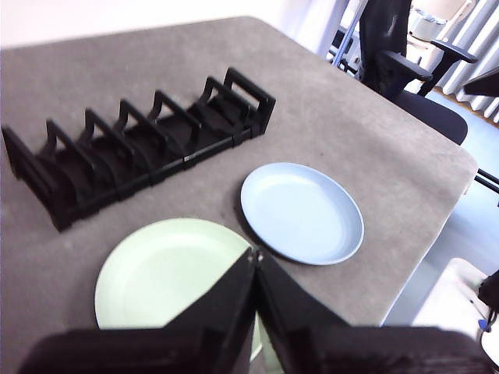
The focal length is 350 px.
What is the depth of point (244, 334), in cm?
10.2
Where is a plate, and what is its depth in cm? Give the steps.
Pixel: (300, 212)
Endpoints: (247, 177), (356, 250)
Size in the image = sqrt((356 - 247)^2 + (250 - 177)^2) = 131 px
Physical size: about 20.0 cm
Depth = focal length * physical size / size in the image = 350 * 20.0 / 131 = 53.4 cm
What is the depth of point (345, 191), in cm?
59.8
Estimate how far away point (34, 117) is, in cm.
55.8
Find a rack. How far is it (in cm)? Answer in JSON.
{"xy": [96, 171], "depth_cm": 42.8}
